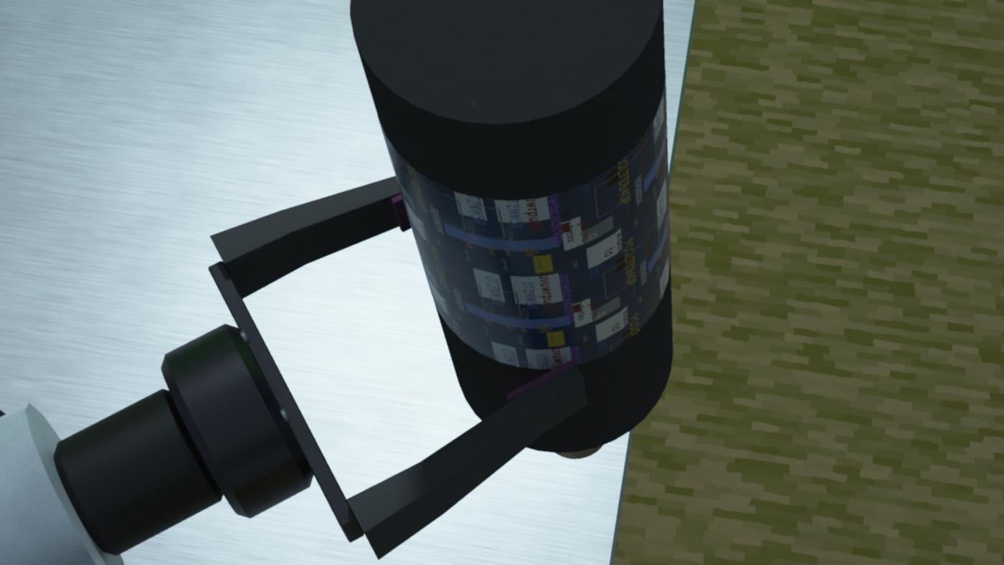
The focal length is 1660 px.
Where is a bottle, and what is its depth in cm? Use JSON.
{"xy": [535, 192], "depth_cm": 47.5}
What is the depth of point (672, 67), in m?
1.038
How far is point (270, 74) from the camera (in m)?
1.036
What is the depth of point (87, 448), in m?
0.560
